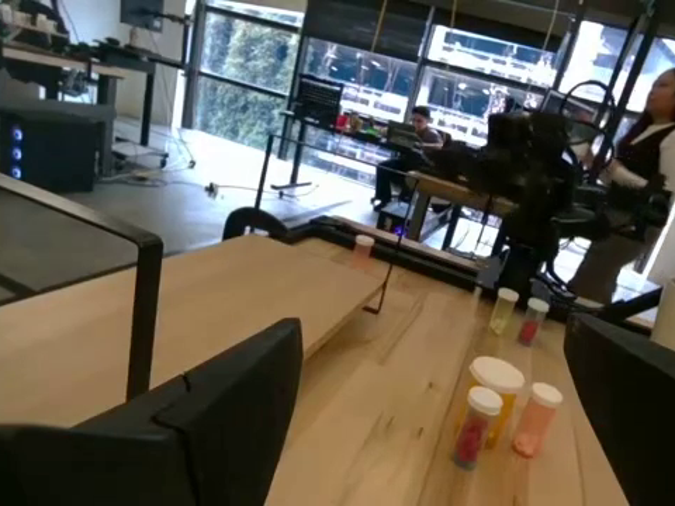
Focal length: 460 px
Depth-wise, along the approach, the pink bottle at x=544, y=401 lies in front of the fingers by 22.1 cm.
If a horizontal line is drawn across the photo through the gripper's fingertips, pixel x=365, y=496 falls below it.
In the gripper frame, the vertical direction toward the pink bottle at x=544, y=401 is down.
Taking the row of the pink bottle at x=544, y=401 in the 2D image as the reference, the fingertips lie above it.
